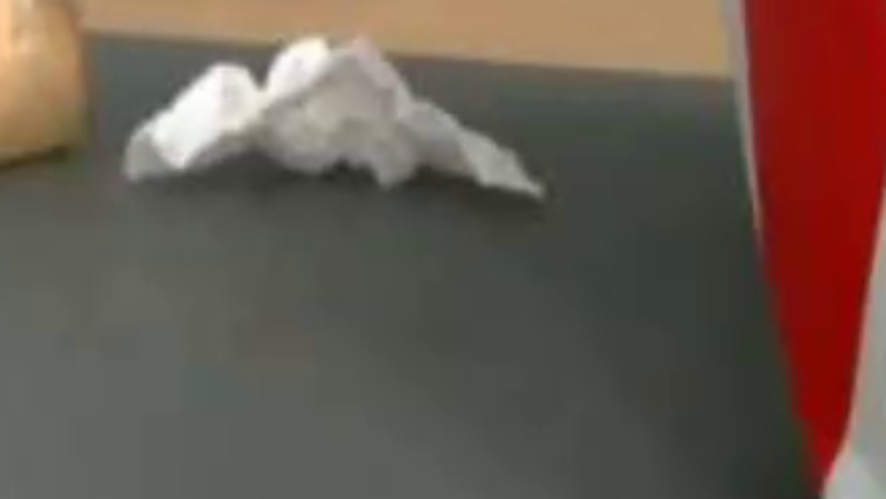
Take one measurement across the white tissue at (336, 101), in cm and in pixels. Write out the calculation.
Physical size ≈ 3.9 cm
Opposite edges: (334, 166), (339, 45)
Size in the image = √((339 - 334)² + (166 - 45)²) = 121 px
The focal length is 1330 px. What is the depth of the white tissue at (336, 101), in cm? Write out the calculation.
Depth = focal length · physical size / size in the image = 1330 · 3.9 / 121 = 42.9 cm
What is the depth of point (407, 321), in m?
0.375
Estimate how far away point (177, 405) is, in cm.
33.4
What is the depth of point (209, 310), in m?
0.380
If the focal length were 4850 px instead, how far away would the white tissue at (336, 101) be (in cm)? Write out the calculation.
Depth = focal length · physical size / size in the image = 4850 · 3.9 / 121 = 156.3 cm
